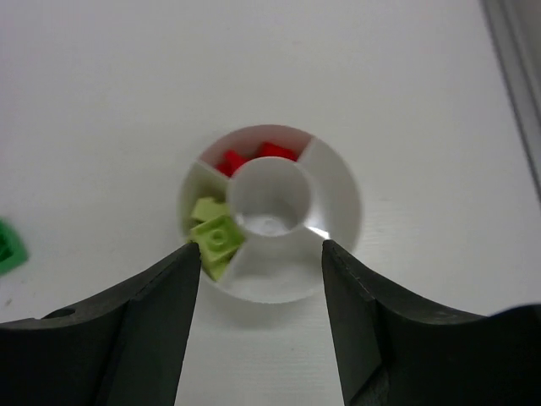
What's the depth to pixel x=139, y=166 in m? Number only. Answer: 0.373
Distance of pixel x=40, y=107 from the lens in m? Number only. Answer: 0.392
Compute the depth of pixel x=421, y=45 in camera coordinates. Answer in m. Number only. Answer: 0.441
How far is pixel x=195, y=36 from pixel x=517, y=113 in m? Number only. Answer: 0.427
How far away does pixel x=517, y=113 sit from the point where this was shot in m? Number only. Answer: 0.423
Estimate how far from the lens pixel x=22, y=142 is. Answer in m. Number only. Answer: 0.377
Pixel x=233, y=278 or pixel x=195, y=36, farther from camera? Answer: pixel x=195, y=36
